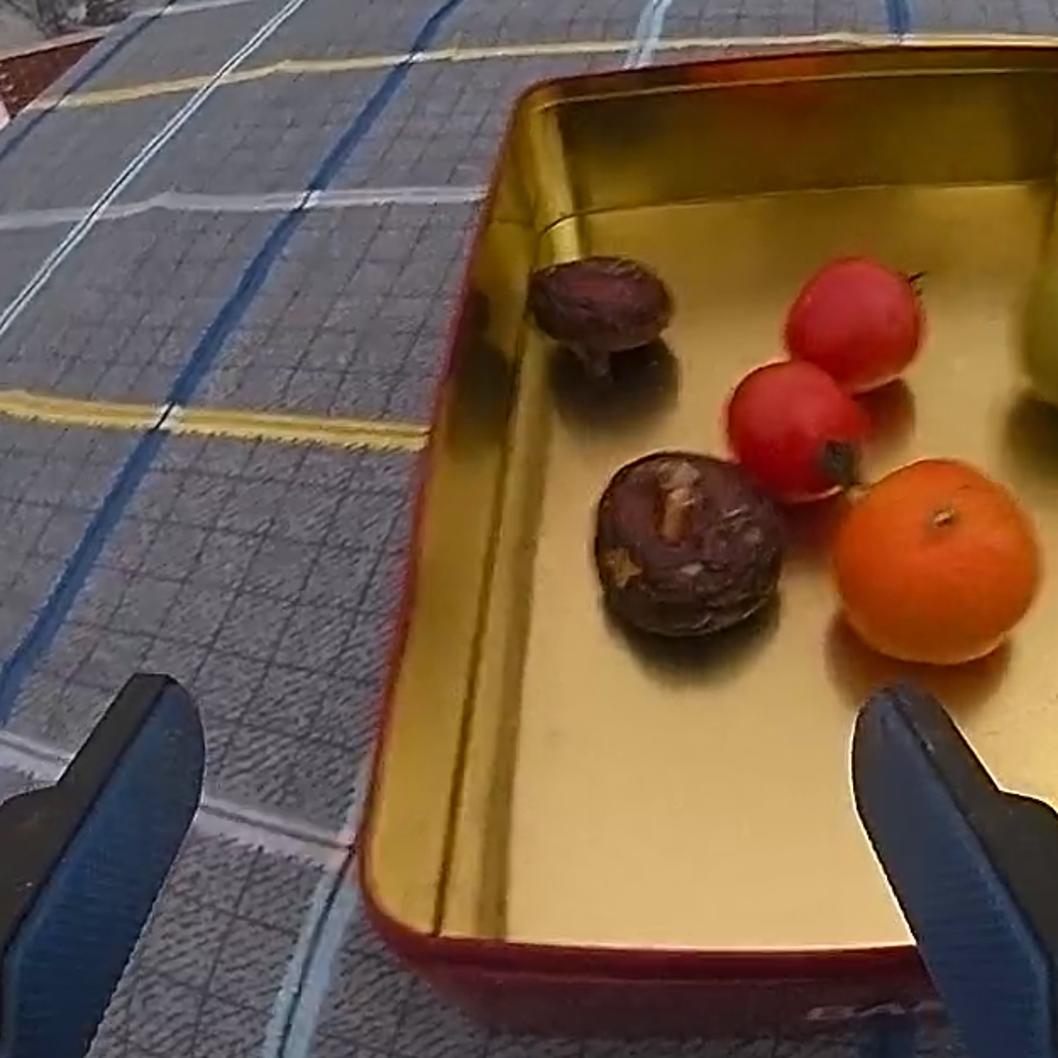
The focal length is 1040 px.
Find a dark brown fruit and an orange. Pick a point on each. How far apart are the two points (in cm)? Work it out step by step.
Dark brown fruit: at (683, 529), depth ~ 19.4 cm
Orange: at (936, 566), depth ~ 17.1 cm
Offset across the image ~ 4.2 cm
Depth offset = 19.4 - 17.1 = 2.3 cm
Straight-line distance = sqrt(offset across the image**2 + depth offset**2) = sqrt(4.2**2 + 2.3**2) = 4.8 cm
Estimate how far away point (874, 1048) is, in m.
0.14
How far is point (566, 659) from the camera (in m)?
0.21
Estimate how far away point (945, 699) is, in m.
0.18
